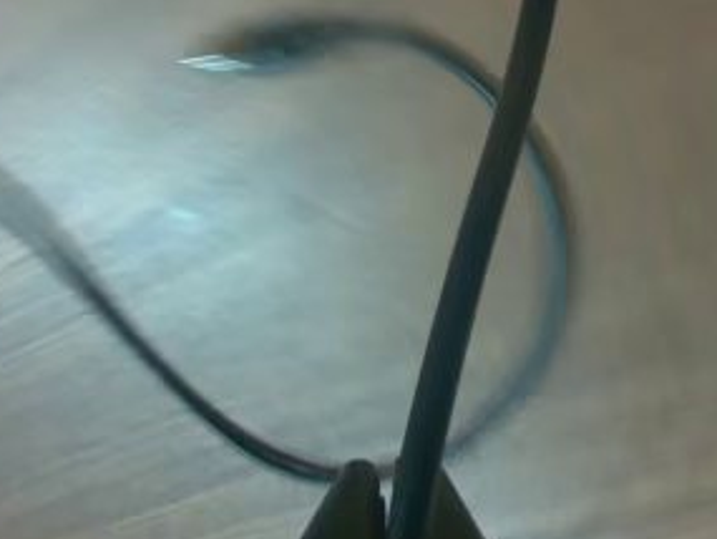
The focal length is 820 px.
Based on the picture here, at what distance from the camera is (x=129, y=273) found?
0.249 metres

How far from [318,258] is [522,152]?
0.207ft

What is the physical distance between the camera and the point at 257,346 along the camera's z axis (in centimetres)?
23.8

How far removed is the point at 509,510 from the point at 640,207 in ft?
0.289

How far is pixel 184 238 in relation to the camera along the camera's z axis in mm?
238

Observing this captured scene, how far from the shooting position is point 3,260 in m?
0.268

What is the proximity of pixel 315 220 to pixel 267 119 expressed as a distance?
30mm

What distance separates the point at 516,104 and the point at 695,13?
1.75 inches

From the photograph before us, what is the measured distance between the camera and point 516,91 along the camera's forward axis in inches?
7.51

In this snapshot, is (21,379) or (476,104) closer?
(476,104)

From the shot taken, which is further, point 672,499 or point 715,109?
point 672,499

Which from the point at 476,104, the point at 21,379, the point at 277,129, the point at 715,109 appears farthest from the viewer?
the point at 21,379

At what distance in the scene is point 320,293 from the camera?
0.226 metres

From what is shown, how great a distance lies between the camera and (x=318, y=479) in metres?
0.241

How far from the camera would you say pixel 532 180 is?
19.5 centimetres

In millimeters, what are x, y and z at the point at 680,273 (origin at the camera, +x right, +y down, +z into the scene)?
(75, 1, 187)

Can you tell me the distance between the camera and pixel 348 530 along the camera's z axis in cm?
7.6

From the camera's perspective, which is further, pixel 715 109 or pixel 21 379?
pixel 21 379

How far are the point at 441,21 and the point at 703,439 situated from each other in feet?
0.389

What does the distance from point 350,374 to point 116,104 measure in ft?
0.335

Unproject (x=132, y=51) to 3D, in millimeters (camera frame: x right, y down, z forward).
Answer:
(-64, -62, 229)

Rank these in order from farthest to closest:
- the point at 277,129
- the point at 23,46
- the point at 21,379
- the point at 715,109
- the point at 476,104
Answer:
1. the point at 21,379
2. the point at 23,46
3. the point at 277,129
4. the point at 476,104
5. the point at 715,109

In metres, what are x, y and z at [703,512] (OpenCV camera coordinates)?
(0.084, 0.059, 0.200)
